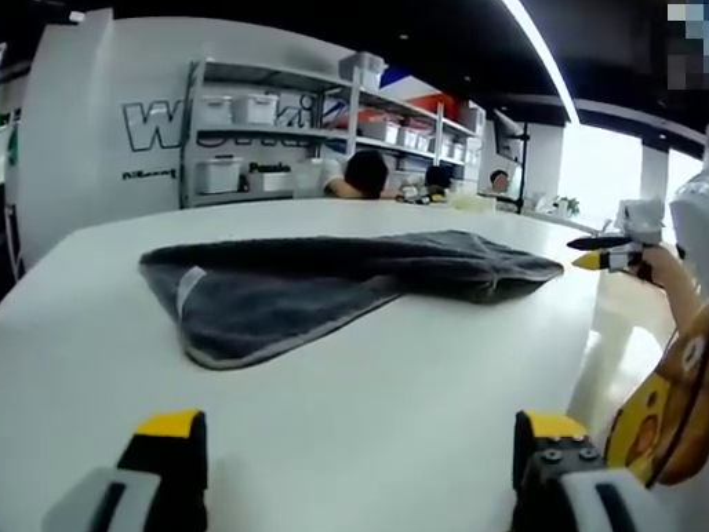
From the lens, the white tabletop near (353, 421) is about 156 mm away.
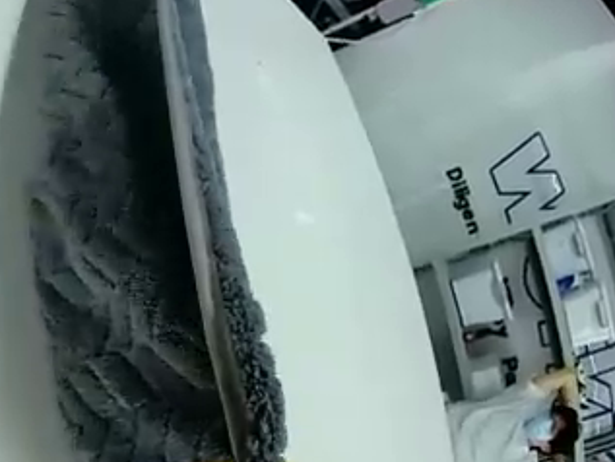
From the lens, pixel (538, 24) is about 2234 mm away.
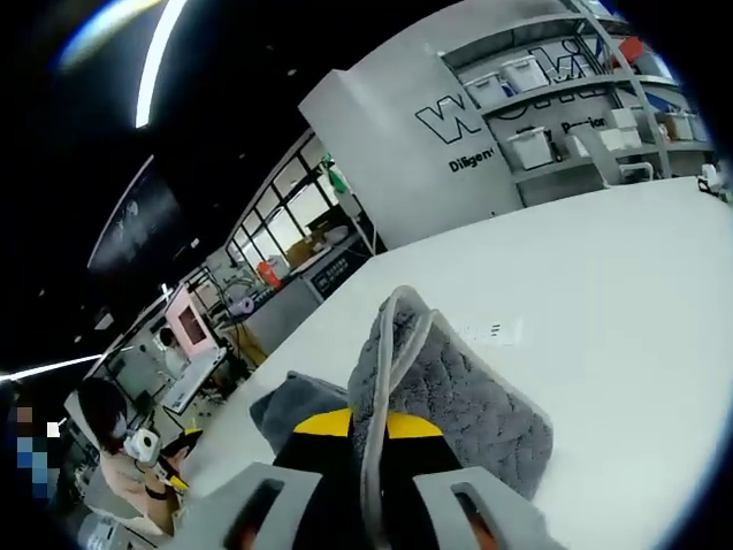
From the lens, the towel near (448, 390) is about 119 mm away.
